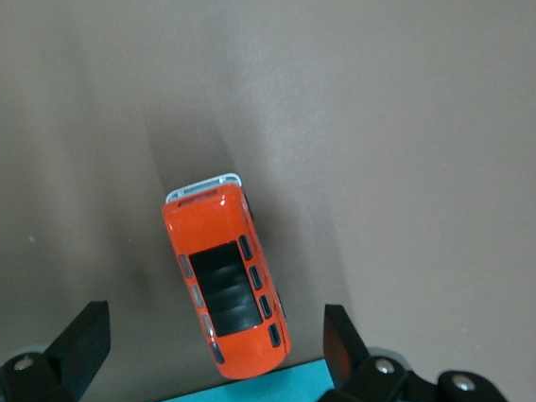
the bus near x=228, y=284 sideways distance from gripper (m):
right by 0.002
the bus near x=228, y=284 distance to camera (m):
0.203
